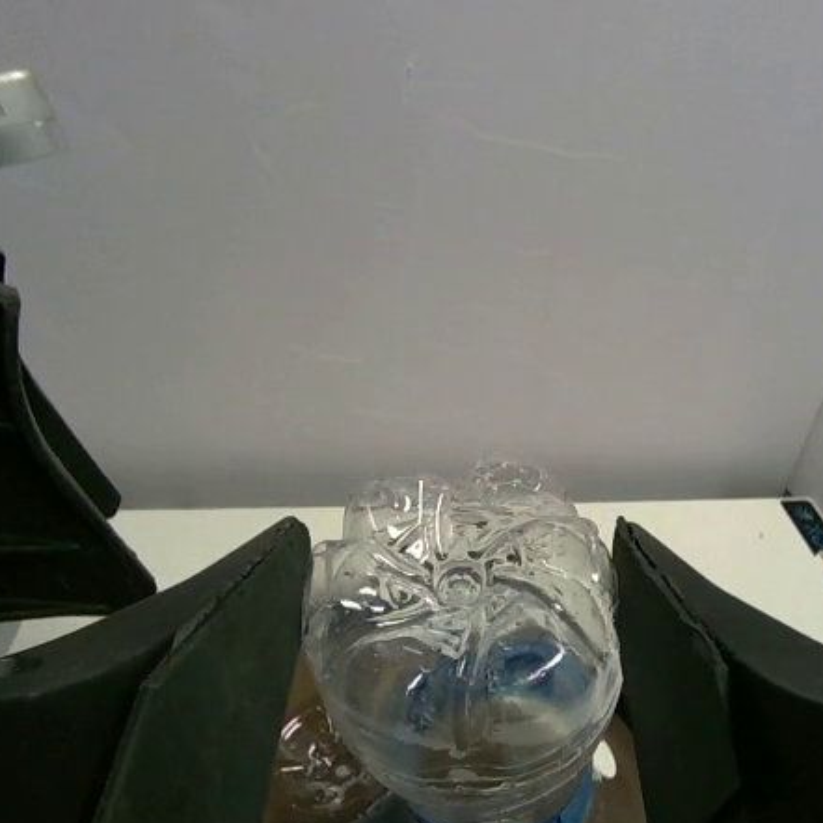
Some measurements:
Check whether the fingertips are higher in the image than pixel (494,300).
No.
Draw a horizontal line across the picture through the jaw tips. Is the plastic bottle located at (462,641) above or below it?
In the picture, the plastic bottle located at (462,641) is below the jaw tips.
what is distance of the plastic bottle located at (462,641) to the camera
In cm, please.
Maybe 13.1 cm.
